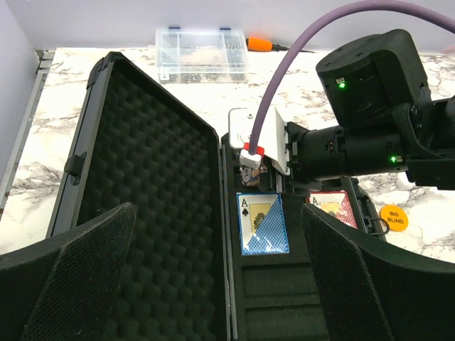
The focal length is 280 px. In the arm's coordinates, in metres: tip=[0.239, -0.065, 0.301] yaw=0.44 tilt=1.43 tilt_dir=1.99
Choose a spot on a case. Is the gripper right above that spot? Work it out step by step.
Case: at (144, 152)
Where the gripper would land: (206, 288)
Gap right in the picture ≈ -0.084 m
Gap up in the picture ≈ 0.143 m
Picture right, in the arm's axes = (cos(yaw), sin(yaw)) = (cos(0.44), sin(0.44)) = (0.905, 0.426)
Picture up, in the arm's axes = (-sin(yaw), cos(yaw)) = (-0.426, 0.905)
Move = gap right × picture right + gap up × picture up = -0.084 × (0.905, 0.426) + 0.143 × (-0.426, 0.905) = (-0.137, 0.094) m
Target = tip + move = (0.239, -0.065) + (-0.137, 0.094) = (0.102, 0.029) m
Length of the move = √((-0.137)² + 0.094²) = 0.166 m
Lined up (within 0.02 m)? 0.166 ≥ 0.02, so no
